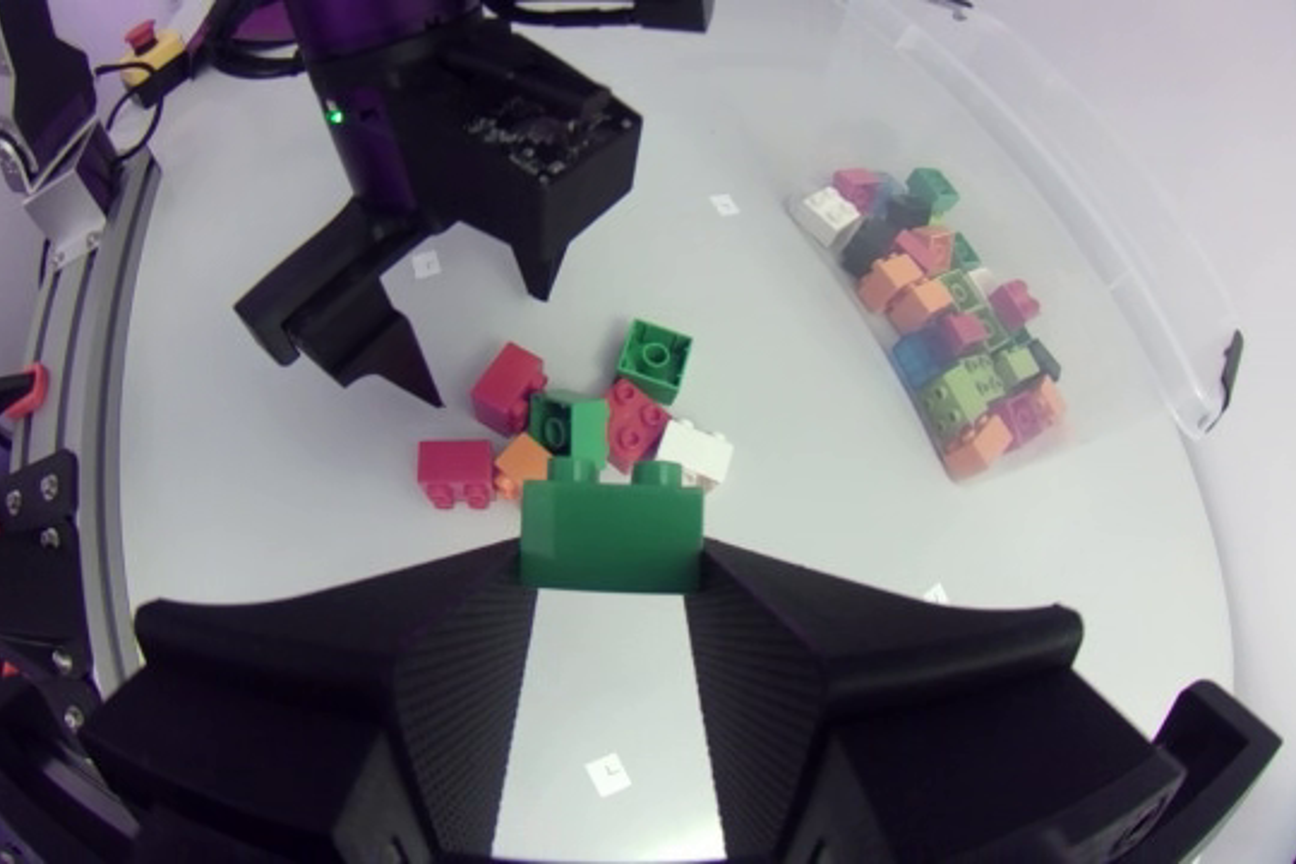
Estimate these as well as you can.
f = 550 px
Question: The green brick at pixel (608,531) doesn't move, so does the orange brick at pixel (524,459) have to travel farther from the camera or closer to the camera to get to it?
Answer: closer

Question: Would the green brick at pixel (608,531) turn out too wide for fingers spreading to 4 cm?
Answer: no

